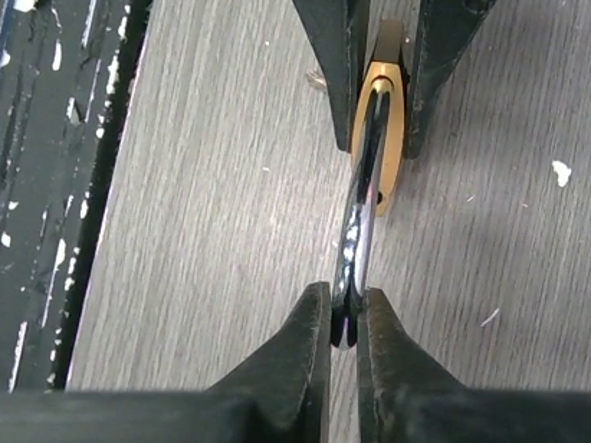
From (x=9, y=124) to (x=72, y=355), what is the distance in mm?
113

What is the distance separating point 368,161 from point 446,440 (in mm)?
111

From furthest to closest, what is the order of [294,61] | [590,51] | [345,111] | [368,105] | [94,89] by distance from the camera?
[94,89], [294,61], [590,51], [345,111], [368,105]

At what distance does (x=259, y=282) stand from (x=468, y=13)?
0.145 m

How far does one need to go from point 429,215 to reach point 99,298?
0.497ft

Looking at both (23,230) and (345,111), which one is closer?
(345,111)

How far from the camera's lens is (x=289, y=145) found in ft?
0.807

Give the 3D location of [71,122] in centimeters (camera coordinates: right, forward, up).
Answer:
(-10.3, 27.2, 4.5)

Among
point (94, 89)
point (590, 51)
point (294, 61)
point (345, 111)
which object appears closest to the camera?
point (345, 111)

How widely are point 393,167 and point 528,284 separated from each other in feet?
0.261

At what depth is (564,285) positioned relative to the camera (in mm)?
215

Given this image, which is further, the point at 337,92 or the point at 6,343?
the point at 6,343

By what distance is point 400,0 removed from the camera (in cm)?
23.8

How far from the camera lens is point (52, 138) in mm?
274

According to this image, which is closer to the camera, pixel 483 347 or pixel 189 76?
pixel 483 347

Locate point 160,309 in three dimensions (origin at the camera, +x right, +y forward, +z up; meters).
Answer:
(-0.059, 0.256, -0.039)

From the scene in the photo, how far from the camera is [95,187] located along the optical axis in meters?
0.269

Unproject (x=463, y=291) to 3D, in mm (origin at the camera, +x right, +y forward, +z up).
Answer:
(69, 224, -28)

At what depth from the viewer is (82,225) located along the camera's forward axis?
0.880 feet

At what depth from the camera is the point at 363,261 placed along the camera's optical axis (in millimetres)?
126

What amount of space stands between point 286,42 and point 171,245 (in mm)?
102

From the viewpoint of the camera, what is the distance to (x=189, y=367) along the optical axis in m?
0.251

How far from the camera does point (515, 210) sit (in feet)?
0.726
